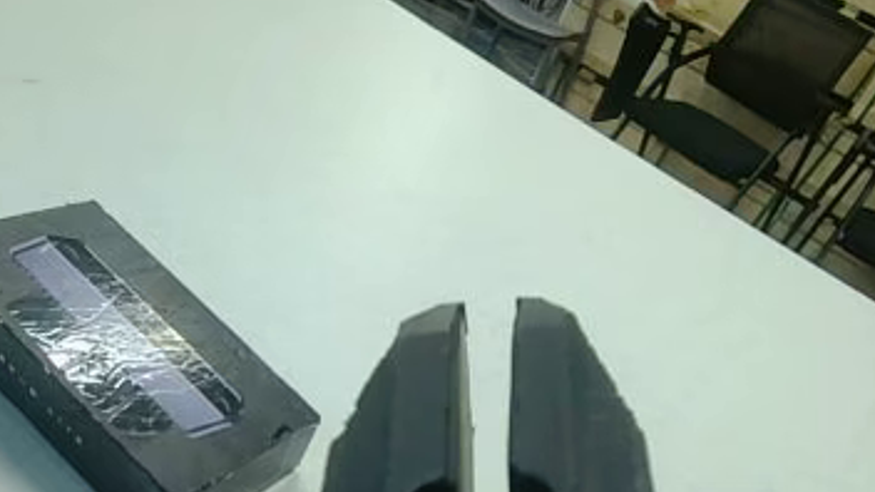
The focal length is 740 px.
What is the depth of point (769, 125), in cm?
253.1
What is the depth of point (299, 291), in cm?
31.9
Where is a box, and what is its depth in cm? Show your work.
Pixel: (147, 393)
Edge pixels: (35, 426), (177, 284)
Apparent span = √((177 - 35)² + (426 - 284)²) = 201 px
True span ≈ 6.3 cm
Depth = focal length · true span / apparent span = 740 · 6.3 / 201 = 23.2 cm
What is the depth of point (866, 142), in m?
2.289
